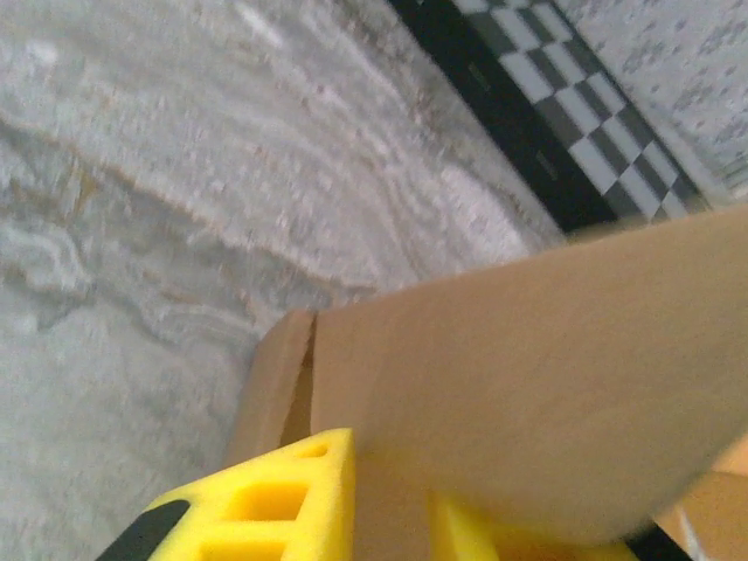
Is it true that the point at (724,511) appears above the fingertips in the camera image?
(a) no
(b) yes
a

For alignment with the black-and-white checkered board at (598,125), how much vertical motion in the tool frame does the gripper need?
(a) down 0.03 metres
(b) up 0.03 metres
b

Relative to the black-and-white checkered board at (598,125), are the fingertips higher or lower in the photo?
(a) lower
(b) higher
a

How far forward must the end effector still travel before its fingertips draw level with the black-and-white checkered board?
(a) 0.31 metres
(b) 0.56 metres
a

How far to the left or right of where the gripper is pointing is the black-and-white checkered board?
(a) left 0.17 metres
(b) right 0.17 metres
b

